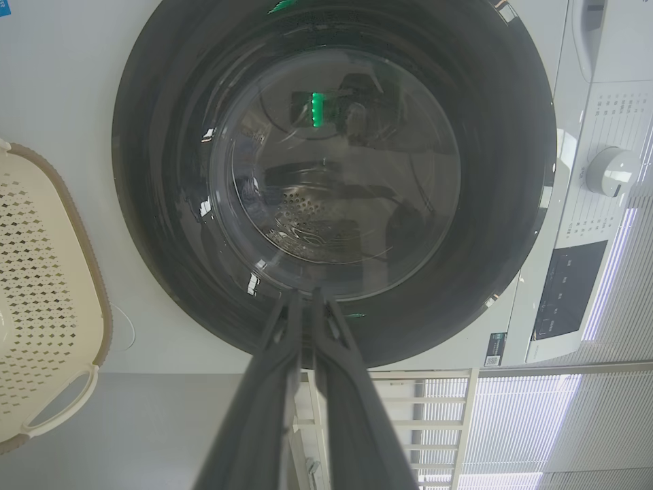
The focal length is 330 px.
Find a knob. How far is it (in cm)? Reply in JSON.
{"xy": [613, 169], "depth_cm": 40.0}
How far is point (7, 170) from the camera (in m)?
0.36
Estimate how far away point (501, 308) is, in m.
0.49
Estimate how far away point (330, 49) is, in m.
0.35
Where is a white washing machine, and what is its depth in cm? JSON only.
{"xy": [39, 52], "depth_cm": 34.9}
